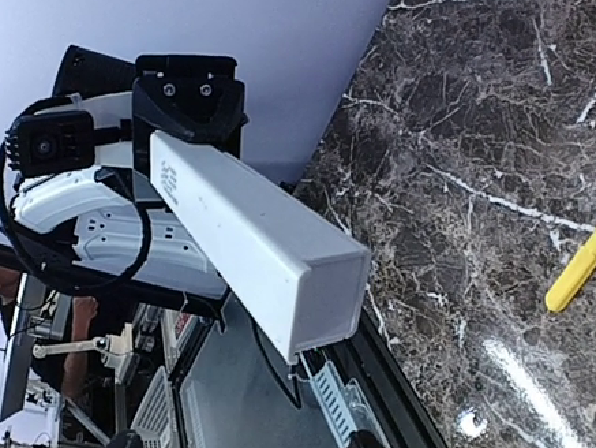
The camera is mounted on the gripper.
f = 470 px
Q: Depth estimate for point 203,148, please.
A. 71cm
B. 20cm
C. 11cm
D. 38cm
A: B. 20cm
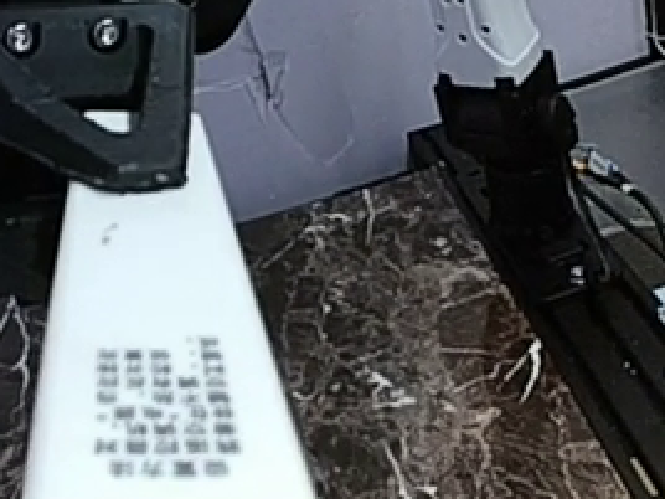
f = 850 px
Q: Depth estimate for point 78,43, please.
A. 10cm
B. 18cm
C. 33cm
A: B. 18cm
